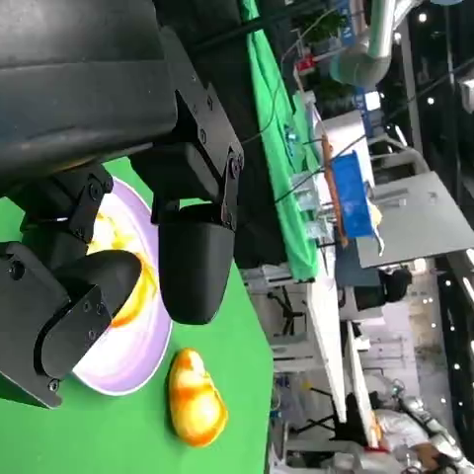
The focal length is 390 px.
### The plate seen at x=122, y=366 is the destination. Which way should the loose bread be pushed: left or right?
left

### From this view, does the loose bread appear wider than 100 millimeters?
nope

